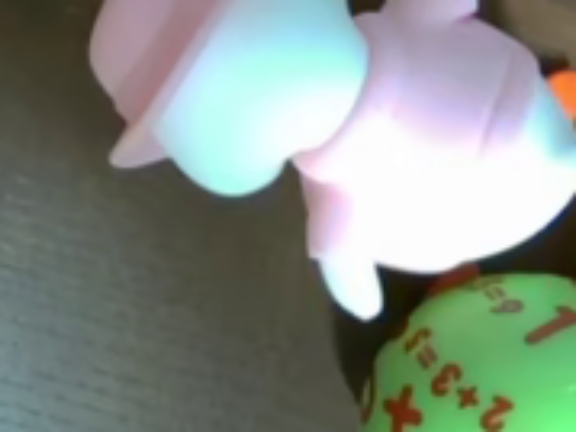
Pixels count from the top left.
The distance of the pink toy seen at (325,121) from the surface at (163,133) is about 0.032 m.
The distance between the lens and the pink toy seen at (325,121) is 0.191 m.
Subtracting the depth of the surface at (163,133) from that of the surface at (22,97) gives 0.034 m.
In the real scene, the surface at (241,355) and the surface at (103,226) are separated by 0.045 m, point to point.
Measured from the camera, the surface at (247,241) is 0.234 m away.
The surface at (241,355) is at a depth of 0.236 m.
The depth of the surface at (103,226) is 0.224 m.
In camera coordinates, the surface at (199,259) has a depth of 0.231 m.
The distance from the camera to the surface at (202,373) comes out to 0.234 m.
